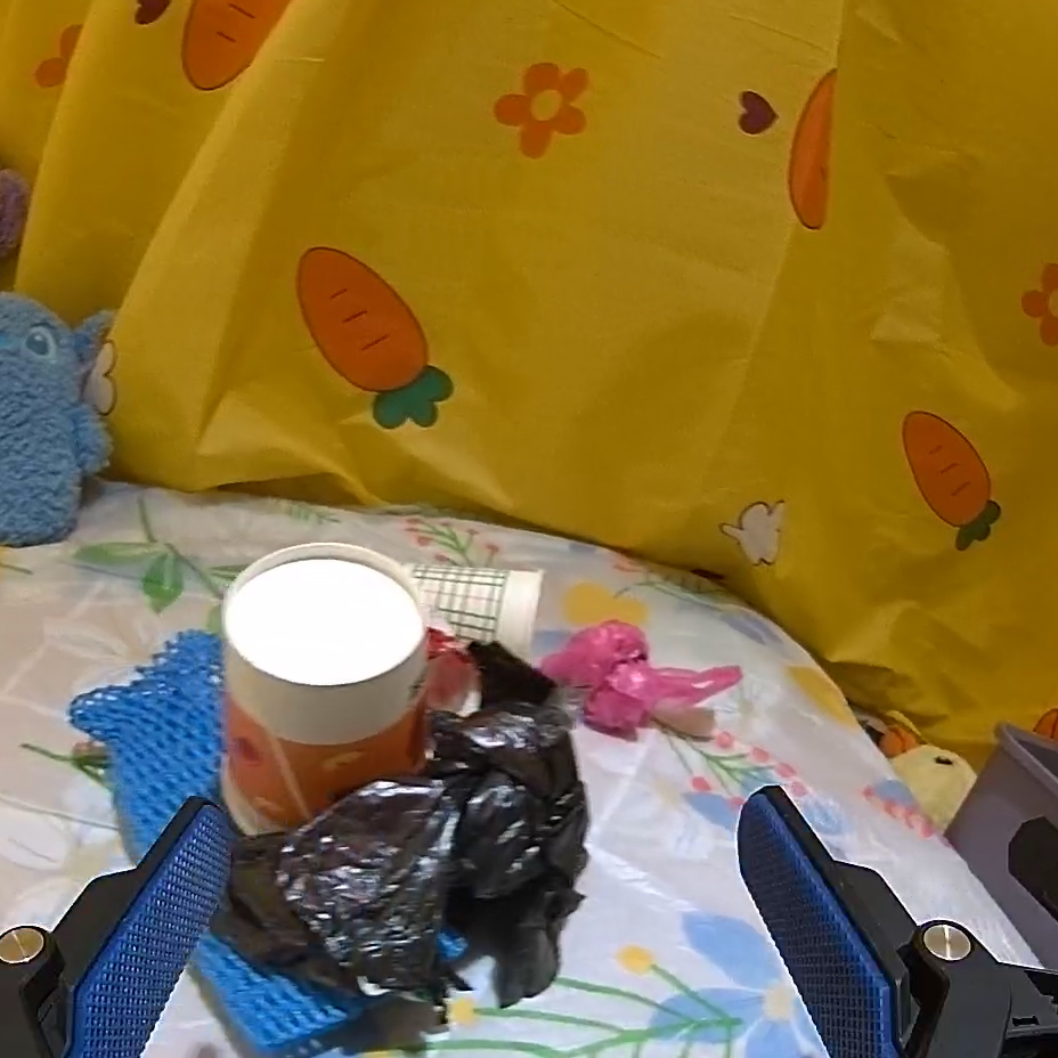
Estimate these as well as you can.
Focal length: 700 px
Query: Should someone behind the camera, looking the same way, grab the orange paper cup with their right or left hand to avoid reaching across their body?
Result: Left
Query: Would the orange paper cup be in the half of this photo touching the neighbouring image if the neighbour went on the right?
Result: No
